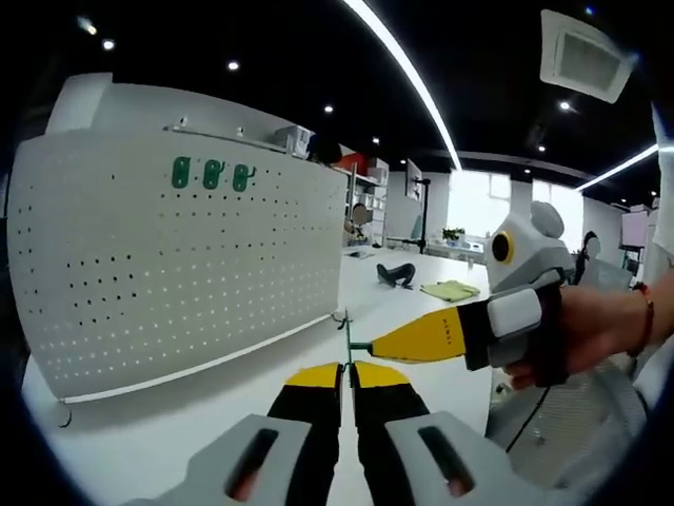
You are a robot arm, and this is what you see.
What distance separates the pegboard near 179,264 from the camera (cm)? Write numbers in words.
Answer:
Twenty-six centimetres.
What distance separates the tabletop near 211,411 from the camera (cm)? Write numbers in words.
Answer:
Twenty-one centimetres.
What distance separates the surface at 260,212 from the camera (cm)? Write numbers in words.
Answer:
Thirty-six centimetres.
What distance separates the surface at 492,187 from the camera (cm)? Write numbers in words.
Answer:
Four hundred forty-six centimetres.
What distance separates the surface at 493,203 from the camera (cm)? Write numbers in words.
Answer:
Four hundred forty-nine centimetres.
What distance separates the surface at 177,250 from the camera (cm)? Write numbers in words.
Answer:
Twenty-five centimetres.
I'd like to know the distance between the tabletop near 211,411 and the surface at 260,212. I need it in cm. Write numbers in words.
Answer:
Thirty-three centimetres.
